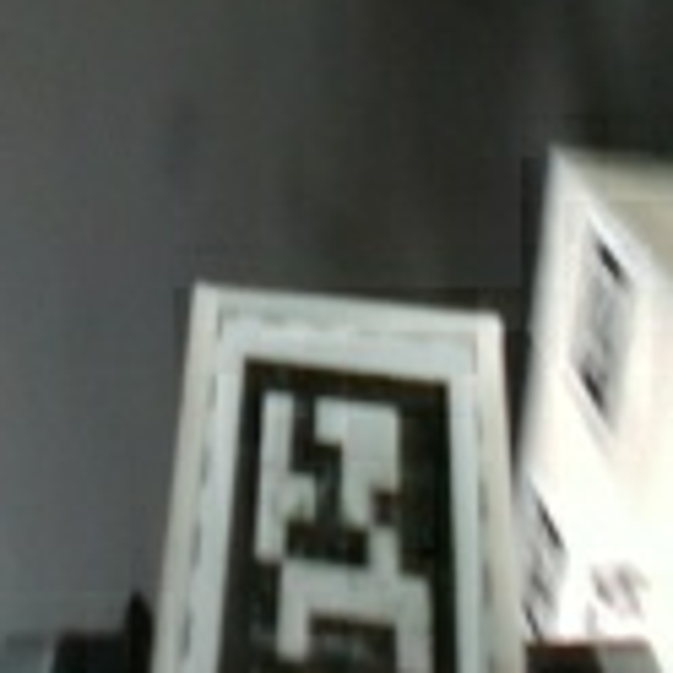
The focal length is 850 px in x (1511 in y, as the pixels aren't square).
Is point (333, 241) nearer than 4.4 inches to the camera or not? Return a boolean.
false
Kindly provide the distance between point (333, 241) and point (523, 214). Roughly is fine. Don't use digits.
two inches
What's the depth of point (127, 198) in this frame? Roughly is fine. Don't use digits.
nine inches
Give the 3D distance separating point (127, 198) and point (426, 170). Roughly is fine. Don't use digits.
three inches
What's the distance to point (523, 214) from the camera position? Roughly is fine. Don't use digits.
nine inches
Depth reading at point (426, 170)? Roughly is fine. Don't use digits.
nine inches
Estimate depth: point (556, 214). Roughly is fine. Don't use digits.
nine inches
